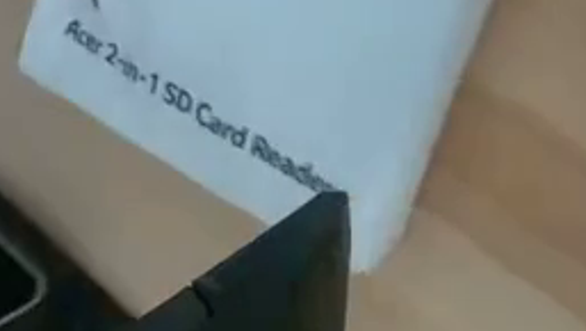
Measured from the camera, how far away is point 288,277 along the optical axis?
79 mm

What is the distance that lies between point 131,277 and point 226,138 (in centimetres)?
4.4

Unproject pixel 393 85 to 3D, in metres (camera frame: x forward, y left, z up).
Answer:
(0.125, -0.017, 0.014)

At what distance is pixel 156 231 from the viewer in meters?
0.164

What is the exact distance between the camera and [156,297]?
17.0cm

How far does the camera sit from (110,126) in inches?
6.40

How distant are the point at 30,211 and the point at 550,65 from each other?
0.125 metres

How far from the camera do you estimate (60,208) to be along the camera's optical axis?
0.178m

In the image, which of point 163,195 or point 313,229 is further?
point 163,195

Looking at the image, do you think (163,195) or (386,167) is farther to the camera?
(163,195)

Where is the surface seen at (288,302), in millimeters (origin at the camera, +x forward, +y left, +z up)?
(74, 0, -13)

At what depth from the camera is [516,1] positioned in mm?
112

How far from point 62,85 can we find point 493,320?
0.102 metres

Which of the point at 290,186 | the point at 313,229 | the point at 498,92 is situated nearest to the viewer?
the point at 313,229

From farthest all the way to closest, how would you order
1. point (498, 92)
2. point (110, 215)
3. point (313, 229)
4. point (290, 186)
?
point (110, 215) > point (290, 186) > point (498, 92) > point (313, 229)

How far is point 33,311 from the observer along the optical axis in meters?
0.173

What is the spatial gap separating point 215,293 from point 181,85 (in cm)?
8.1

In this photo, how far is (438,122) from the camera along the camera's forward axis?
124 millimetres

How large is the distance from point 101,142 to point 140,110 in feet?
0.046

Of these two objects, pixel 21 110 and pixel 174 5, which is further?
pixel 21 110

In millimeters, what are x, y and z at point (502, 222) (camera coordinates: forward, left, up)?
(123, -36, -10)

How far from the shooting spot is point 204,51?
14.5 centimetres

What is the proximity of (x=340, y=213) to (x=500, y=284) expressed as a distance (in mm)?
42
